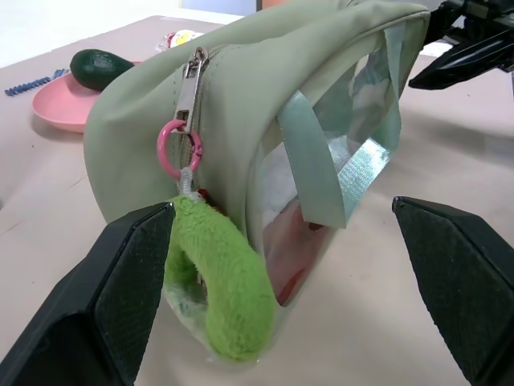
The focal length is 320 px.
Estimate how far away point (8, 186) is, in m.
0.31
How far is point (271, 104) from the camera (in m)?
0.12
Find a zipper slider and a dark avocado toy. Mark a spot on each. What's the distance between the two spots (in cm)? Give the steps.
Zipper slider: pixel (193, 70), depth ≈ 12.7 cm
Dark avocado toy: pixel (95, 67), depth ≈ 42.2 cm
Gap in the image plane ≈ 22.5 cm
Depth gap = 42.2 - 12.7 = 29.5 cm
Straight-line distance = √(gap in the image plane² + depth gap²) = √(22.5² + 29.5²) = 37.1 cm
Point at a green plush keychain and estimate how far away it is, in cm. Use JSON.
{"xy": [207, 245], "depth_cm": 10.7}
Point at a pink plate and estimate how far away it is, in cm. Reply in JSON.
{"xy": [63, 104], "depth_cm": 42.5}
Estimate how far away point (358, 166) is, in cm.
21.7
